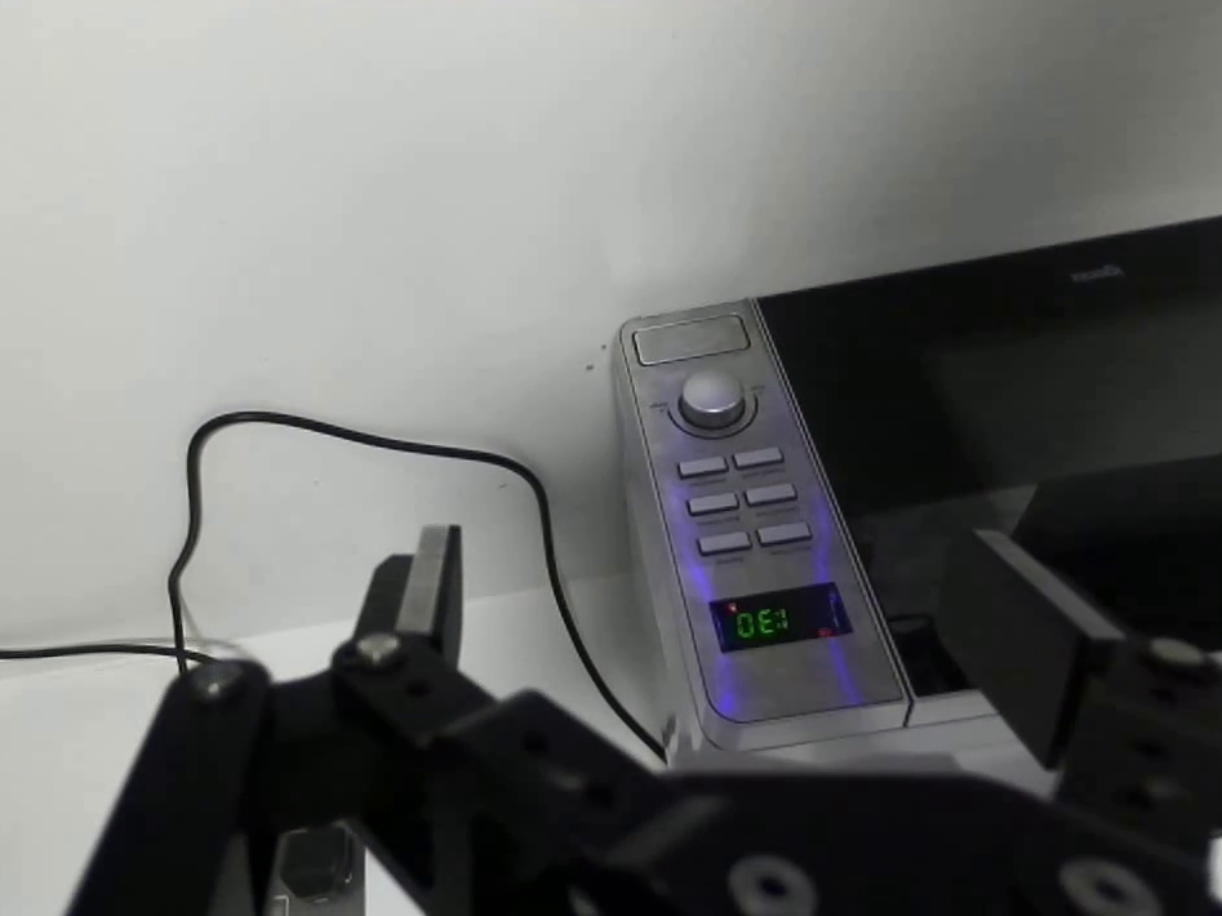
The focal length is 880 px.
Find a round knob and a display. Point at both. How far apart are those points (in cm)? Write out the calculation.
Round knob: pixel (712, 391), depth ≈ 43.6 cm
Display: pixel (792, 614), depth ≈ 37.0 cm
Gap in the image plane ≈ 10.0 cm
Depth gap = 43.6 − 37.0 = 6.6 cm
Straight-line distance = √(gap in the image plane² + depth gap²) = √(10.0² + 6.6²) = 12.0 cm
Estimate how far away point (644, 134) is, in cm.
42.0
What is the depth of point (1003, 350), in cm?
44.1
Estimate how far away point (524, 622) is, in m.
0.723
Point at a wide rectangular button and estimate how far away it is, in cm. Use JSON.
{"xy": [781, 533], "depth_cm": 39.4}
